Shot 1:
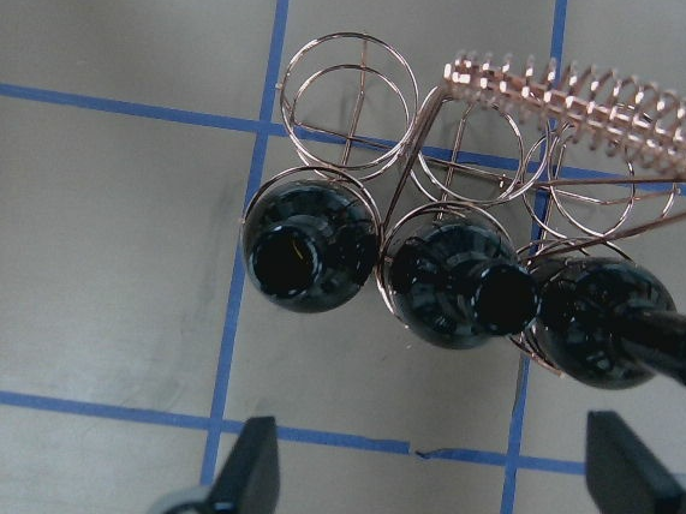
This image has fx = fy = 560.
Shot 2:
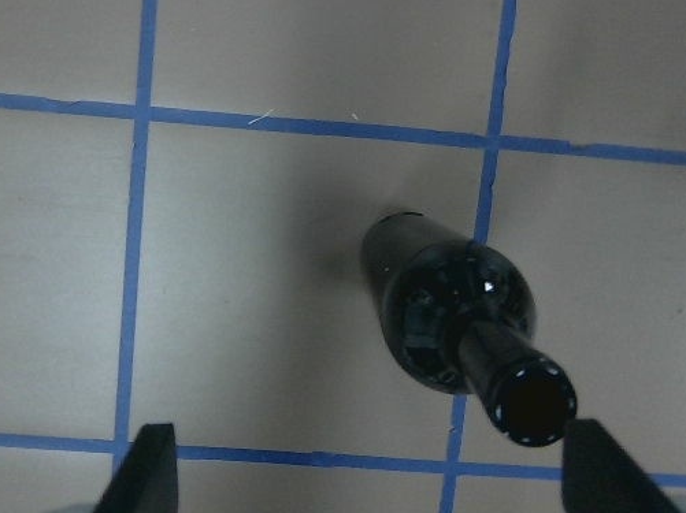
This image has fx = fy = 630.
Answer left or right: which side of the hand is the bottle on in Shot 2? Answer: Right.
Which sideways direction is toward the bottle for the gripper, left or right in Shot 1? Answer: Right.
